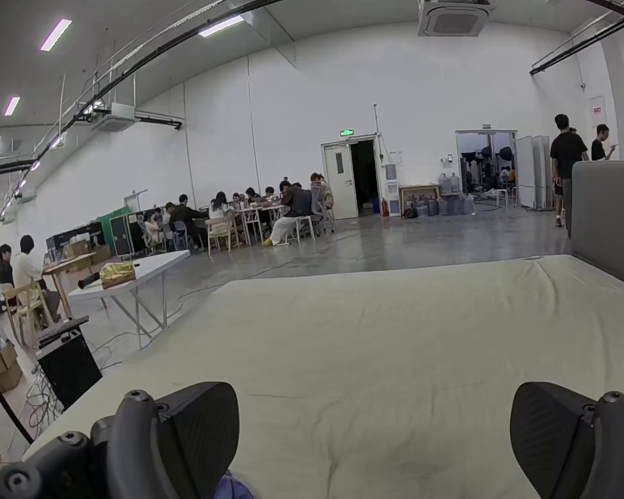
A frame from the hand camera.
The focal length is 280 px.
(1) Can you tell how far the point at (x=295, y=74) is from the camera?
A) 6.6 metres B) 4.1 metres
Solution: A) 6.6 metres
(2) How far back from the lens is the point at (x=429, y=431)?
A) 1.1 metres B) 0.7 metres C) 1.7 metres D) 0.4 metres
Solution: D) 0.4 metres
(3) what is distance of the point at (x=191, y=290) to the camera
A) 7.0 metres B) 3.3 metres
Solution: B) 3.3 metres
